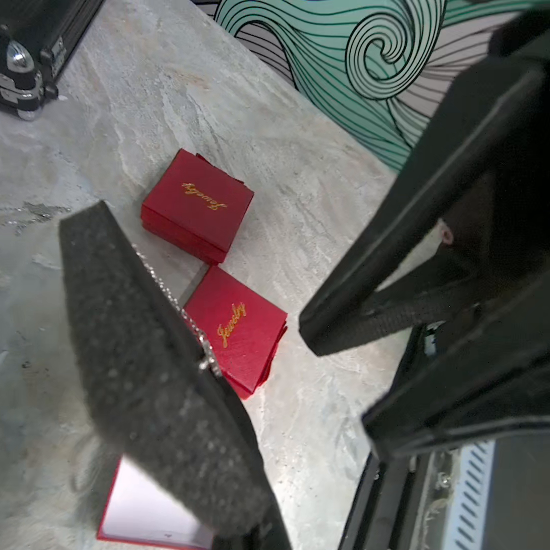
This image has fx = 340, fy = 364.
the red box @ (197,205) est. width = 3 inches.
